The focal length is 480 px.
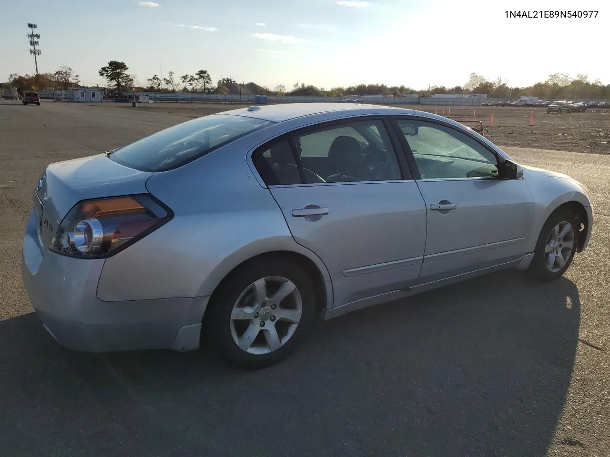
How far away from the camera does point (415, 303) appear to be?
13.5ft

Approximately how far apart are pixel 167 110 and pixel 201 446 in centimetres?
5193

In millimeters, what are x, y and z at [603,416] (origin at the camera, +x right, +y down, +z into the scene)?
(1655, 1047, 2646)

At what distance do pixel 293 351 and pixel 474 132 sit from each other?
7.84 feet

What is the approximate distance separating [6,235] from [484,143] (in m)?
5.25

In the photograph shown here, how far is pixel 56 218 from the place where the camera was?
2588 mm

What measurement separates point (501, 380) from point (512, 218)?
5.11 ft

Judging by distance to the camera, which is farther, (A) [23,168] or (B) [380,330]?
(A) [23,168]

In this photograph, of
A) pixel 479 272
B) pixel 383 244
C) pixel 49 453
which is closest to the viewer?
pixel 49 453

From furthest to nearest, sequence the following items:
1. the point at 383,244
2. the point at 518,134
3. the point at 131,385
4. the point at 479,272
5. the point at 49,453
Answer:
1. the point at 518,134
2. the point at 479,272
3. the point at 383,244
4. the point at 131,385
5. the point at 49,453

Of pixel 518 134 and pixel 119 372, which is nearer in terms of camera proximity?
pixel 119 372

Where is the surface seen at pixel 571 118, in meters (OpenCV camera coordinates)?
(25.90, -10.71, 46.28)

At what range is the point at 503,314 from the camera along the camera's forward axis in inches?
153

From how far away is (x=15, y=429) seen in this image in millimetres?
2385

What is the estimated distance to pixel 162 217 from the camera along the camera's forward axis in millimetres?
2504

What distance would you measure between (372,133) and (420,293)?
1430mm

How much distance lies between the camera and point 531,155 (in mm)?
15016

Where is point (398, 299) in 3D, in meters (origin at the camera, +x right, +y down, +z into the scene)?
(0.83, 0.63, 4.20)

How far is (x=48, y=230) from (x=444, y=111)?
57.1m

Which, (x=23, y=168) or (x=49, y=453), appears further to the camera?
(x=23, y=168)

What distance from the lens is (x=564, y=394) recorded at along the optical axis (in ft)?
9.29

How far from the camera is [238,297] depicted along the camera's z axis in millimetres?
2752

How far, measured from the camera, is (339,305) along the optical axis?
10.6 feet
